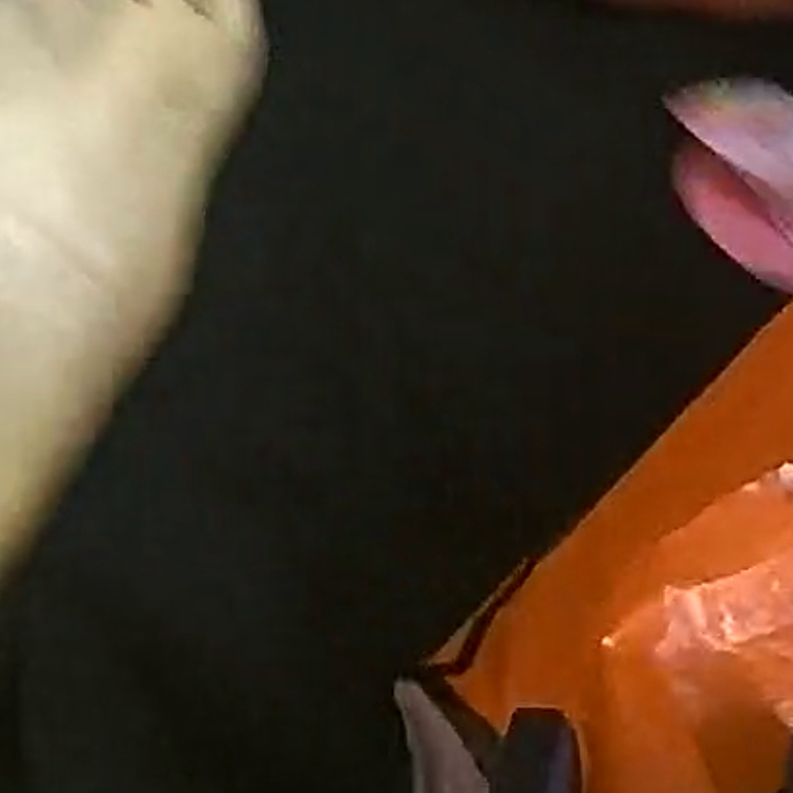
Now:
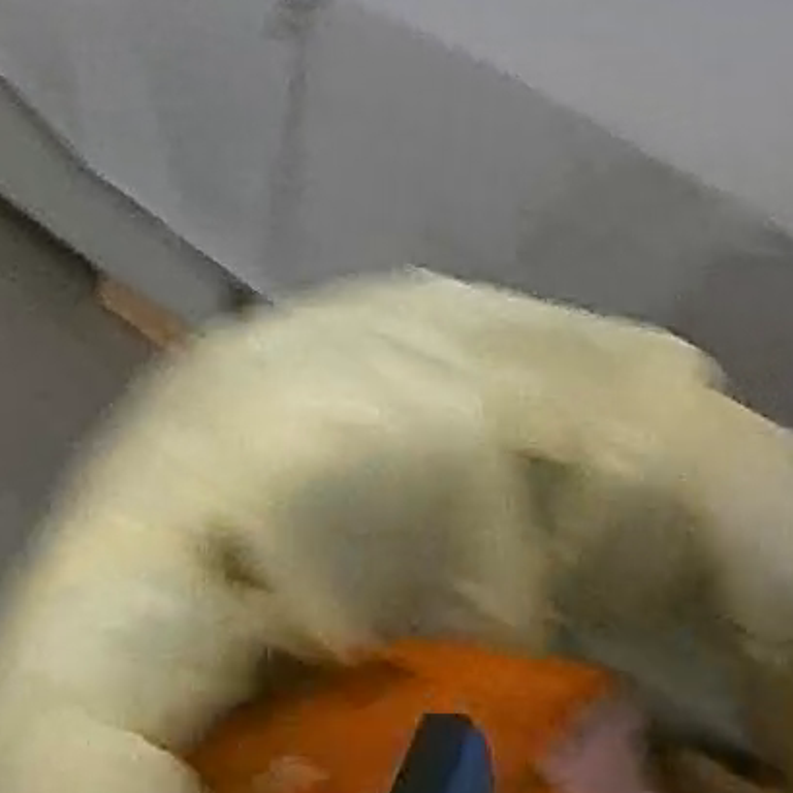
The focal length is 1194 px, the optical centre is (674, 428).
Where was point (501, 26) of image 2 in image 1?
out of view
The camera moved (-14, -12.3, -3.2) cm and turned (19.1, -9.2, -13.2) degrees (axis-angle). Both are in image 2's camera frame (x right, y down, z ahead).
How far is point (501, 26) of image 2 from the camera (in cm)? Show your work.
Same point in image 1: out of view, so can't triangulate
Depth: about 74.8 cm
